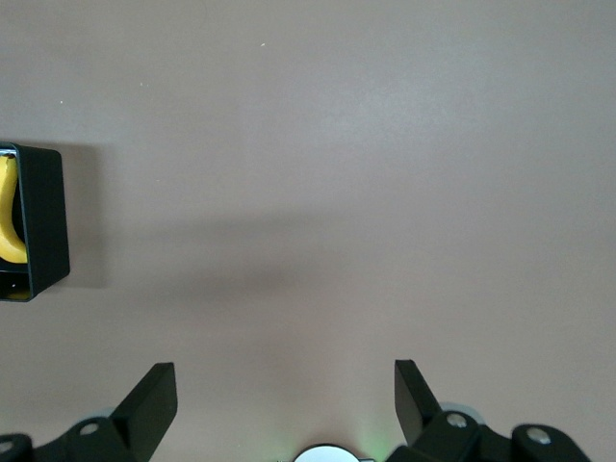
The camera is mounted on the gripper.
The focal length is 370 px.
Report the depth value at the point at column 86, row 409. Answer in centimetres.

71.9

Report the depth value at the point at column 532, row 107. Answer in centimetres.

57.6

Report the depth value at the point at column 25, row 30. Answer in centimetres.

59.1

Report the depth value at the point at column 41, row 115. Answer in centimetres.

61.5

